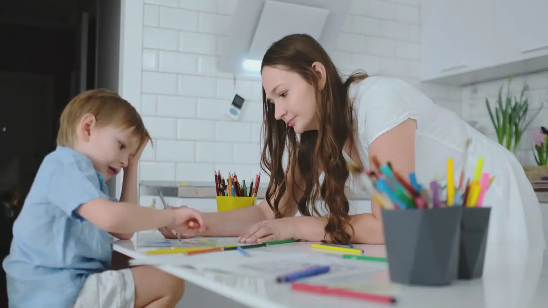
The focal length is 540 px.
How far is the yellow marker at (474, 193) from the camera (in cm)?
66.7
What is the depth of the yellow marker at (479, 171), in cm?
66.7
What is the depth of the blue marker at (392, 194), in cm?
62.3
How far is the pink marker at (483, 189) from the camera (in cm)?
68.4
